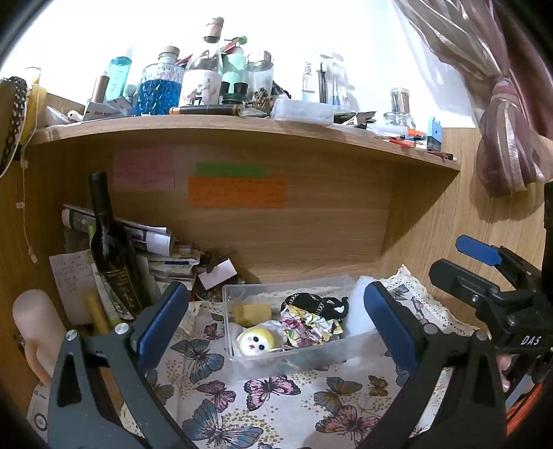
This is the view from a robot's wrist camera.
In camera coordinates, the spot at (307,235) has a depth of 20.5 inches.
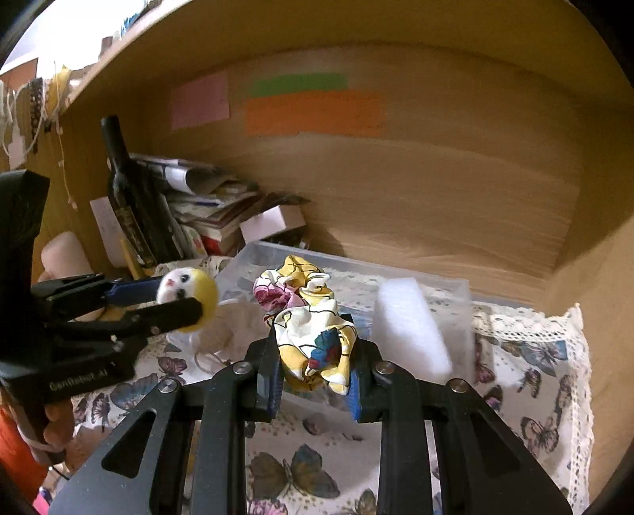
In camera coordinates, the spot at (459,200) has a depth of 11.3 inches.
